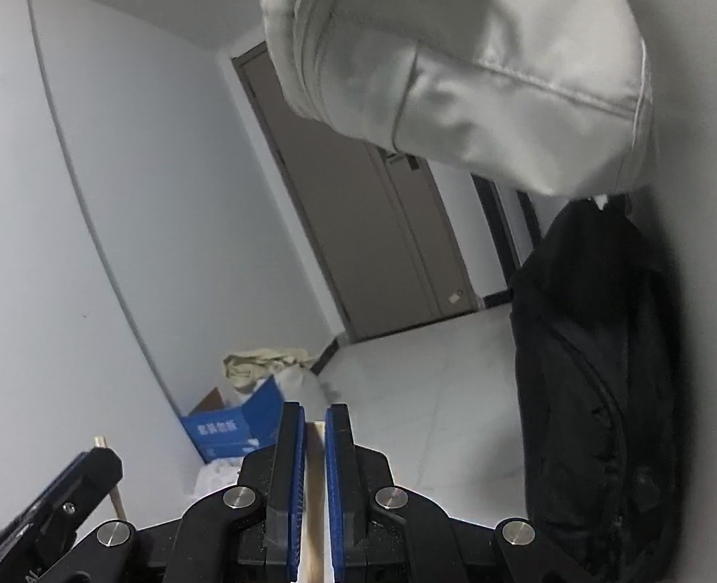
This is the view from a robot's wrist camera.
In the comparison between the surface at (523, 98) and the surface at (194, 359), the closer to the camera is the surface at (523, 98).
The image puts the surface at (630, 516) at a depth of 9.3 in.
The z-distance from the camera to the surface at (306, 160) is 92.5 in.
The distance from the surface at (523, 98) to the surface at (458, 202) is 83.2 in.
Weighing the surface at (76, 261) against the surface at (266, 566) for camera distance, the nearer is the surface at (266, 566).
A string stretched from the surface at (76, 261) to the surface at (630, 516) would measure 54.6 in.
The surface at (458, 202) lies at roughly 86.6 in from the camera.
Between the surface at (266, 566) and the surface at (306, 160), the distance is 96.6 in.
